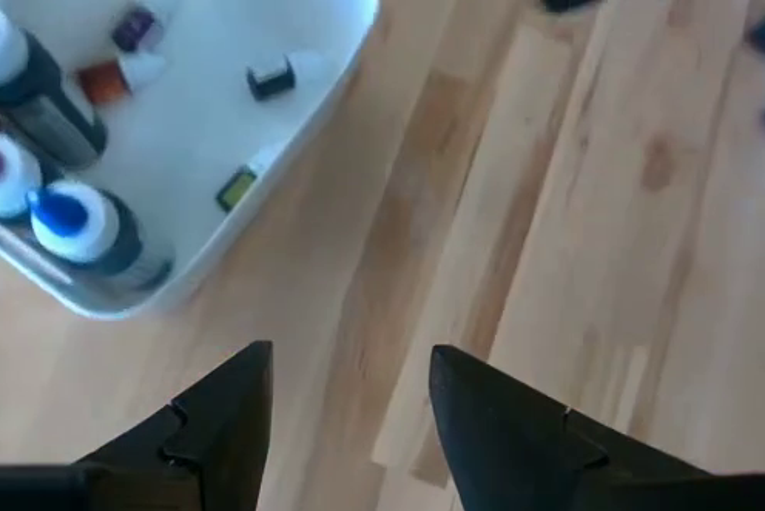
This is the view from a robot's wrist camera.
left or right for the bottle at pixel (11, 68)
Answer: Left.
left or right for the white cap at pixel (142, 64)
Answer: Left.
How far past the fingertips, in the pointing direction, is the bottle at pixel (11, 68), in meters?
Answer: 0.120 m.
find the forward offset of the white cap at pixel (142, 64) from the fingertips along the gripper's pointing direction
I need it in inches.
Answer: 8.5 in.
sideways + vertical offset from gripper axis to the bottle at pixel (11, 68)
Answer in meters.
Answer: Left: 0.133 m, up: 0.068 m.
